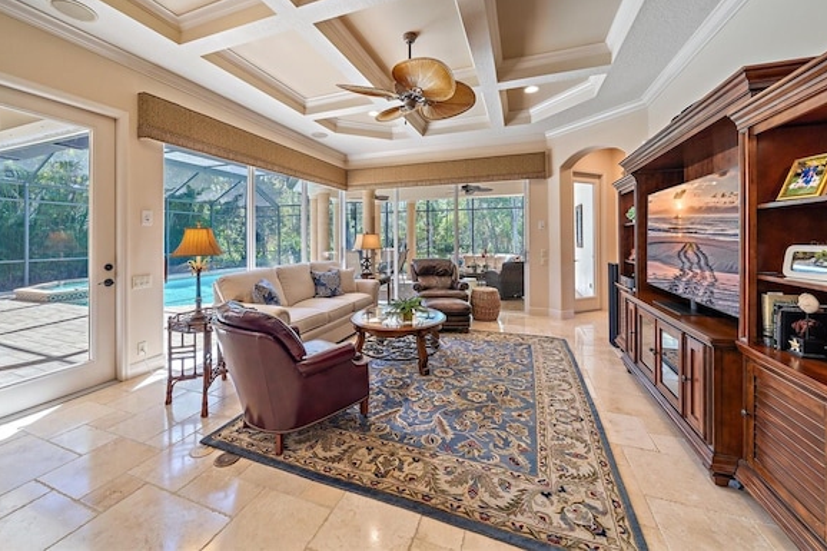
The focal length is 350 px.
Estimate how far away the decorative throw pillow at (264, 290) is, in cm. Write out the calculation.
Opposite edges: (251, 297), (279, 297)
Actual size ≈ 30.1 cm
Size in the image = 279 - 251 = 28 px
Distance from the camera = focal length × actual size / size in the image = 350 × 30.1 / 28 = 376.2 cm
